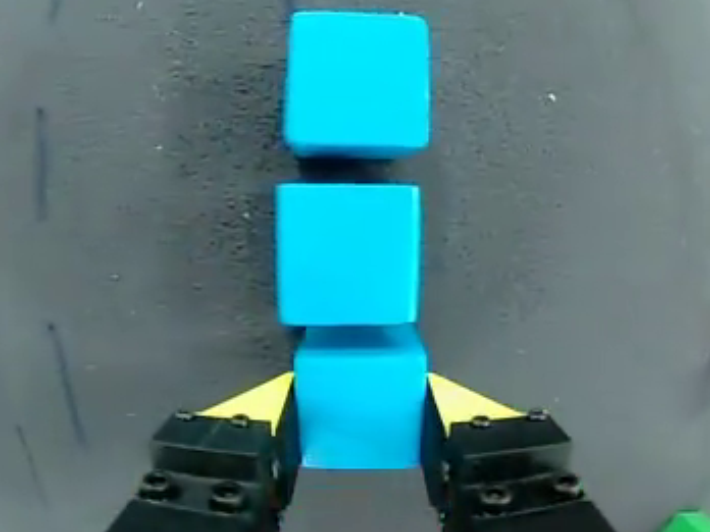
[request] Tell me the width of the blue cube at (360,66) in the real world.
[reply] 30 mm
[request] Tell me the distance between the camera and the blue cube at (360,66).
[reply] 87 mm
